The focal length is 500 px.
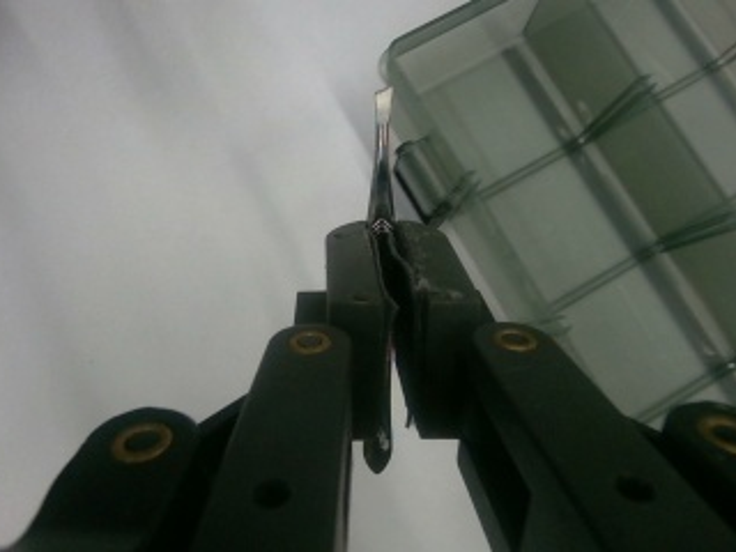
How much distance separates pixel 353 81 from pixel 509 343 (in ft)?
0.49

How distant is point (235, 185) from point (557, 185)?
12.0 cm

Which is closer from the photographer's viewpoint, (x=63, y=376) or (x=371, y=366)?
(x=371, y=366)

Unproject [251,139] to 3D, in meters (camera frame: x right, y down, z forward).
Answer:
(-0.044, -0.052, 0.189)

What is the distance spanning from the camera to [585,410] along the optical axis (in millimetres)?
61

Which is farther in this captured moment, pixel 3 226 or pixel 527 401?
pixel 3 226

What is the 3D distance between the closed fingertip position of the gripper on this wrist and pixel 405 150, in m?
0.07

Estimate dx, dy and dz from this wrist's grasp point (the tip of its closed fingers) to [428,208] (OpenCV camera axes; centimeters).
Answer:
(1.6, -2.8, 4.9)

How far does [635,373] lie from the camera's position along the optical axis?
0.18 m

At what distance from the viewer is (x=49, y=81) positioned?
189 millimetres

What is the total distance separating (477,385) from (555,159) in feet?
0.47

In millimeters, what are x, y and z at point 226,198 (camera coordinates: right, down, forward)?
(-53, -29, 185)

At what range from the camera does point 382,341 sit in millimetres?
81

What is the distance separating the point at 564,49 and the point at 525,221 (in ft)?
0.20

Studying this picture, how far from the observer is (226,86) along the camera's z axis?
192 mm

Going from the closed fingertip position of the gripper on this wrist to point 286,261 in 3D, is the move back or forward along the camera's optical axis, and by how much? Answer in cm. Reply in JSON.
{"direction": "forward", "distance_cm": 7.0}

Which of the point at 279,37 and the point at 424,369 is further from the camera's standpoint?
the point at 279,37

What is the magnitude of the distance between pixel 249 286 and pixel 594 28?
0.469ft

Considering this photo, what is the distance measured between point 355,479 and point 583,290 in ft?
0.34

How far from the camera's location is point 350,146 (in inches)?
7.49

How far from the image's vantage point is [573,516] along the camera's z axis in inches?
1.92

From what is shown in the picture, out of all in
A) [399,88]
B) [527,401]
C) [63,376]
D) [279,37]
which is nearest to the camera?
[527,401]

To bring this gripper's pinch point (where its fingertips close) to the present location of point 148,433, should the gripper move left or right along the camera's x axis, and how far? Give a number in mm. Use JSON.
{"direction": "left", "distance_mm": 30}

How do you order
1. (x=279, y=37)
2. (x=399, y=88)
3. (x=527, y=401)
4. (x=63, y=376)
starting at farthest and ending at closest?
(x=279, y=37)
(x=63, y=376)
(x=399, y=88)
(x=527, y=401)

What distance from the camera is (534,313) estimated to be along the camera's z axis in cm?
15.0

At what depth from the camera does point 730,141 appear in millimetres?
195

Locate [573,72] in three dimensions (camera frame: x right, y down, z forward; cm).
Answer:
(7.3, -7.2, 18.0)
